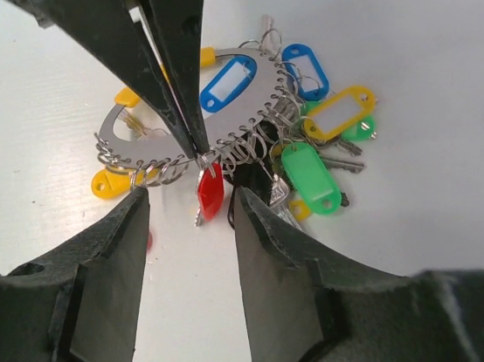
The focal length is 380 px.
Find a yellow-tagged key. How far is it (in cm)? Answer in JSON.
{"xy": [342, 109], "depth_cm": 24.1}
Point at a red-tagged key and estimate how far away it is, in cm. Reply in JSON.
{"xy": [211, 192], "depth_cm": 21.1}
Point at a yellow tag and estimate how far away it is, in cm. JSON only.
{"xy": [301, 213], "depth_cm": 23.0}
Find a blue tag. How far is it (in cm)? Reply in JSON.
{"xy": [299, 56], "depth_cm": 26.8}
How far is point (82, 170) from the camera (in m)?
0.26
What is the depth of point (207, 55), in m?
0.27
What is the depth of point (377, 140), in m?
0.24
